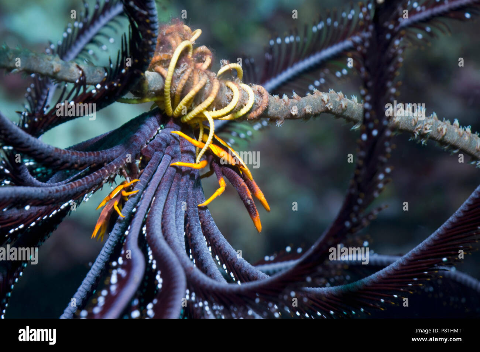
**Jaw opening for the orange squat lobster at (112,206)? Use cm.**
roughly 0.4 cm

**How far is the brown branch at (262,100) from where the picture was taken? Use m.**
roughly 0.059 m

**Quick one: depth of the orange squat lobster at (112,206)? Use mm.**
roughly 53 mm

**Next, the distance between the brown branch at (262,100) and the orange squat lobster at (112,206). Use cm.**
roughly 3.1 cm

